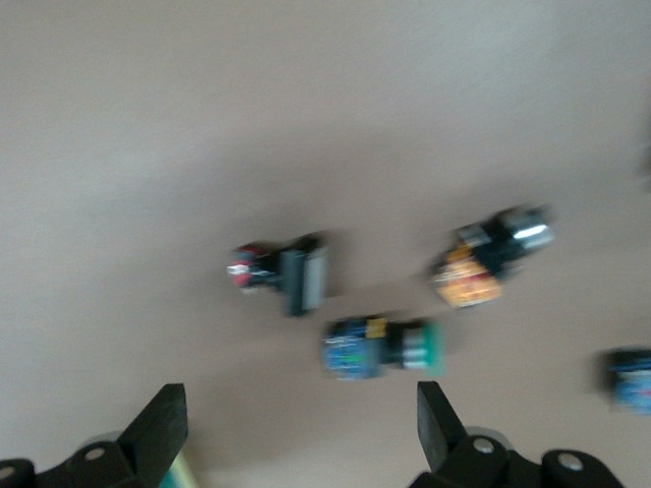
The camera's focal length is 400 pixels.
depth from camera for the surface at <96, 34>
roughly 25.4 cm
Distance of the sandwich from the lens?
not visible
